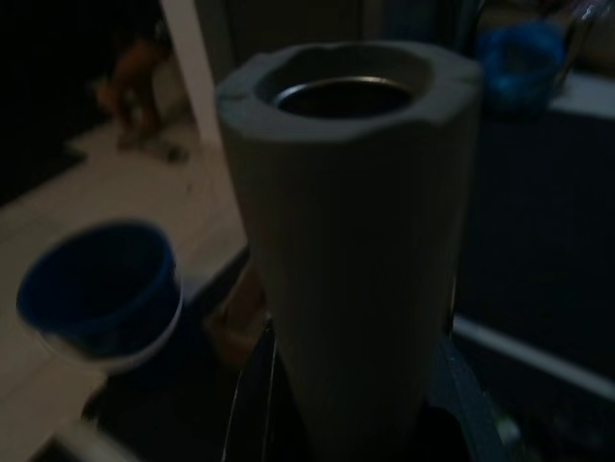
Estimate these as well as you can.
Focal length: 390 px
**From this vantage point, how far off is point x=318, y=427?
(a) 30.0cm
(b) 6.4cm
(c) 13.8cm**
(b) 6.4cm

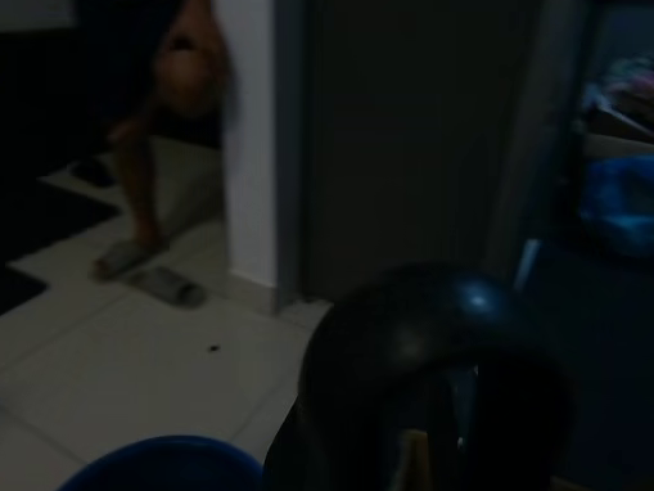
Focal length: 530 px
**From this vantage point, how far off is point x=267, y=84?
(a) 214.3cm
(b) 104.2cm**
(b) 104.2cm

